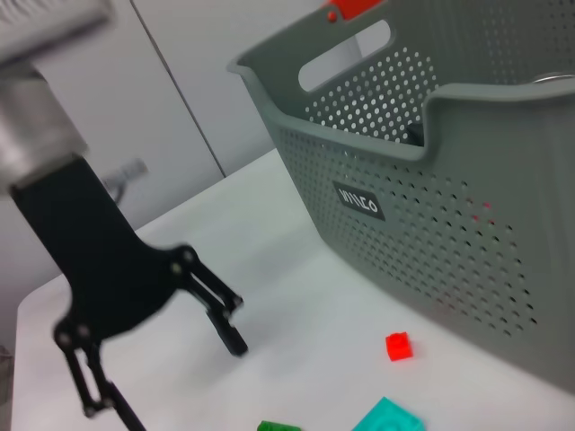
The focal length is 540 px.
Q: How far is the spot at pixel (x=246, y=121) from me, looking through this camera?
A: 80.3 cm
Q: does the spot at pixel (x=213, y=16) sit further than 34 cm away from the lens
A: yes
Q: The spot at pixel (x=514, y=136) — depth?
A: 21.4 cm
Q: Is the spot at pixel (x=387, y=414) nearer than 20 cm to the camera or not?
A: no
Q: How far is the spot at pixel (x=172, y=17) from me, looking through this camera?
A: 71.5 cm
